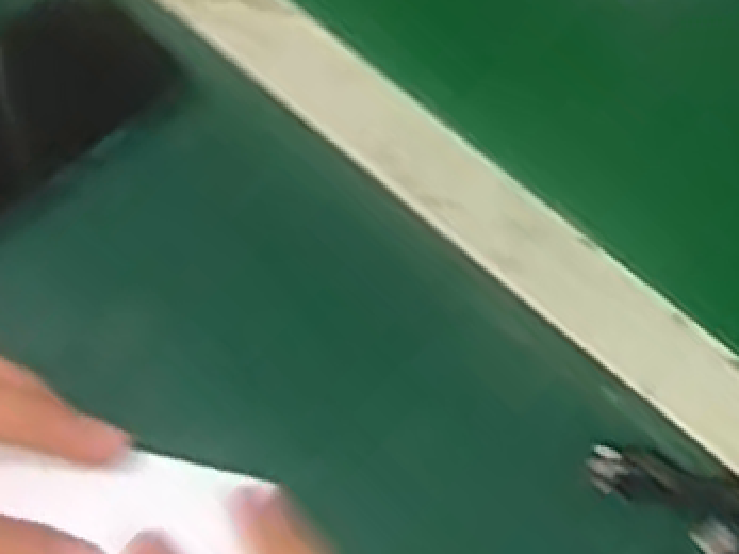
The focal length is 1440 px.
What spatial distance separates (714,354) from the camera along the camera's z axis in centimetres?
56.9

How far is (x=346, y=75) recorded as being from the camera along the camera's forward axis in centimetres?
61.0

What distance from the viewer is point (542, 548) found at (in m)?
0.536

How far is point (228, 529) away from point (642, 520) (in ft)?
0.640

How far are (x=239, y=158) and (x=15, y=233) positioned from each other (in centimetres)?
9.4

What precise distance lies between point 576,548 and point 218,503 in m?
0.178

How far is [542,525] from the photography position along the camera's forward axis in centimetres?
53.9

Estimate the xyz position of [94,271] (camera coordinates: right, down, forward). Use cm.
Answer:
(-11.0, -0.2, 56.9)

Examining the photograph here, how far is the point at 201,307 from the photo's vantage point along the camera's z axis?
0.572 m

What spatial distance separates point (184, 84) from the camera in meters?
0.586

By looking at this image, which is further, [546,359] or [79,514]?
[546,359]

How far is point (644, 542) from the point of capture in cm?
53.6

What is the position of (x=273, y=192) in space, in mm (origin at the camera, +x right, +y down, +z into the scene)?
(-39, -34, 578)

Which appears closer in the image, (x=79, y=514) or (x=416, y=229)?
(x=79, y=514)

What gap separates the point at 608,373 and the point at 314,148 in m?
0.145

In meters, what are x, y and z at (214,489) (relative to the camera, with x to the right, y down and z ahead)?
(-0.044, 0.060, 0.408)

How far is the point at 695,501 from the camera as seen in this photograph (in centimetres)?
54.2

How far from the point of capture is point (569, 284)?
0.579 metres

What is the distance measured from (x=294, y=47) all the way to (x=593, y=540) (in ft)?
0.778
